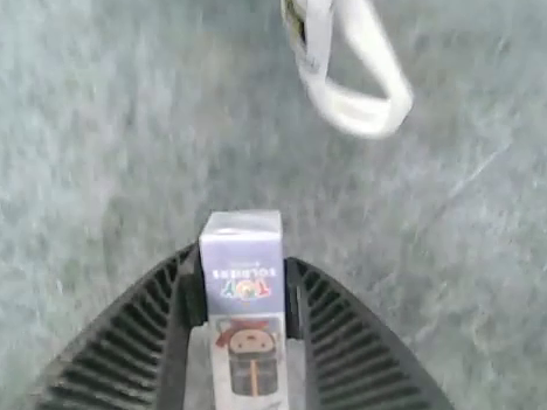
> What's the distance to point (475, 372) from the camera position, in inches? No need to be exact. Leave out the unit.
9
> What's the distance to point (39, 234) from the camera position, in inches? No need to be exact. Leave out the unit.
10
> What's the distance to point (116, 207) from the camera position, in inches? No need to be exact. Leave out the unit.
10
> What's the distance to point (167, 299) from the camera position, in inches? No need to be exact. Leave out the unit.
4
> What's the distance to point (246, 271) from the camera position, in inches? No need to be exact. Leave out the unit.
5
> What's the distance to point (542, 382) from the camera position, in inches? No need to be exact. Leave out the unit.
9
